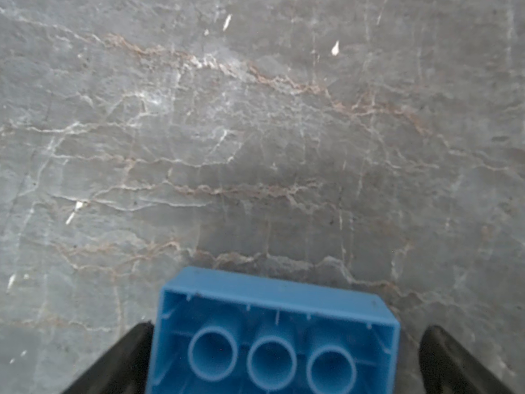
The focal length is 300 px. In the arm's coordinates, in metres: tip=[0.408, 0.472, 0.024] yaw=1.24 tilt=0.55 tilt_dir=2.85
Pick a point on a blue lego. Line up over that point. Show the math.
Blue lego: pixel (274, 358)
Going straight down, the gripper lands at: (287, 338)
Error right in the image: about -0.003 m
Error up in the image: about -0.003 m
Image right, in the arm's axes = (cos(yaw), sin(yaw)) = (cos(1.24), sin(1.24)) = (0.325, 0.946)
Image up, in the arm's axes = (-sin(yaw), cos(yaw)) = (-0.946, 0.325)
Move = error right * image right + error up * image up = -0.003 * (0.325, 0.946) + (-0.003) * (-0.946, 0.325) = (0.002, -0.004) m
Target = tip + move = (0.408, 0.472) + (0.002, -0.004) = (0.410, 0.468) m
Length of the move = sqrt(0.002^2 + (-0.004)^2) = 0.004 m
Lined up before the move (within 0.02 m)? 0.004 < 0.02, so yes
